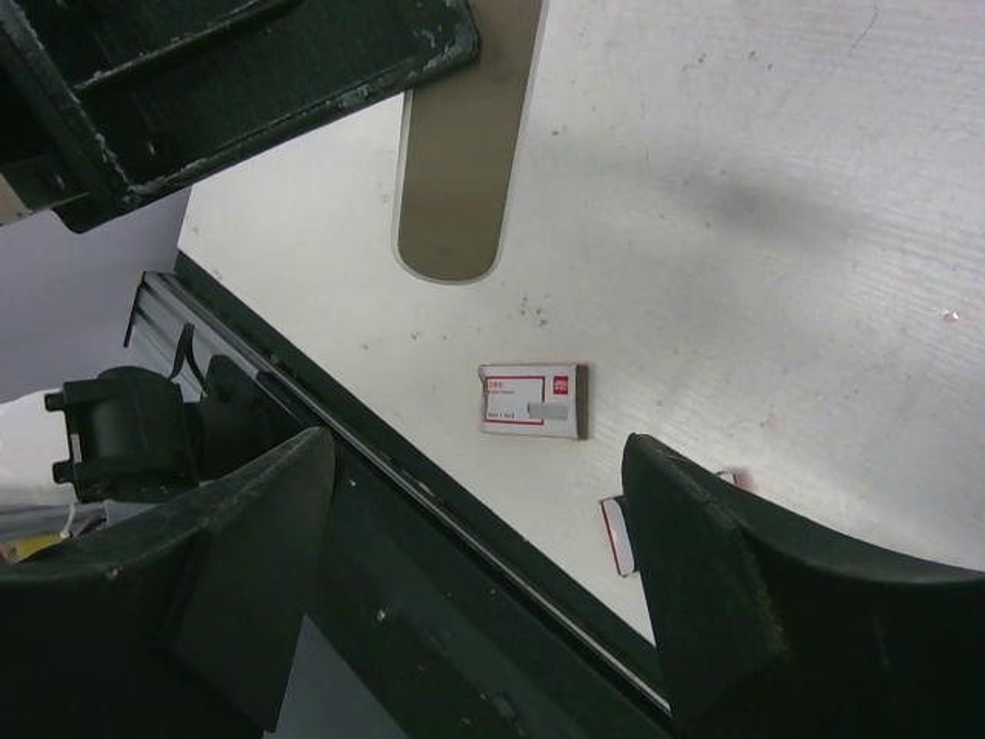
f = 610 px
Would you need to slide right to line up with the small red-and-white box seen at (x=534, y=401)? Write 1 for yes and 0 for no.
1
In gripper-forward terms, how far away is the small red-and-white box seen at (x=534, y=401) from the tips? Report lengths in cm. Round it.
Close to 12 centimetres.
